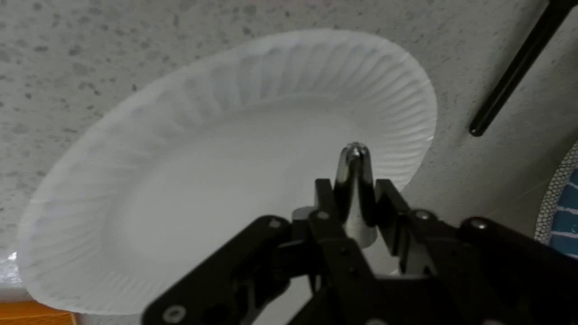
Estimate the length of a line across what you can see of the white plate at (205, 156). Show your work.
Physical span ≈ 18.5 cm
Edges: (18, 257), (420, 67)
Span in pixels = √((420 - 18)² + (257 - 67)²) = 445 px
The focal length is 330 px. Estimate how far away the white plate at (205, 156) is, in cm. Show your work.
Distance from the camera = focal length × physical span / span in pixels = 330 × 18.5 / 445 = 13.7 cm
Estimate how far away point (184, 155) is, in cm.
13.9
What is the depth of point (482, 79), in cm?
20.4
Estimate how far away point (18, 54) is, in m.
0.092
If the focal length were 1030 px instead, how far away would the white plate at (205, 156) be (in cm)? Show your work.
Distance from the camera = focal length × physical span / span in pixels = 1030 × 18.5 / 445 = 42.8 cm
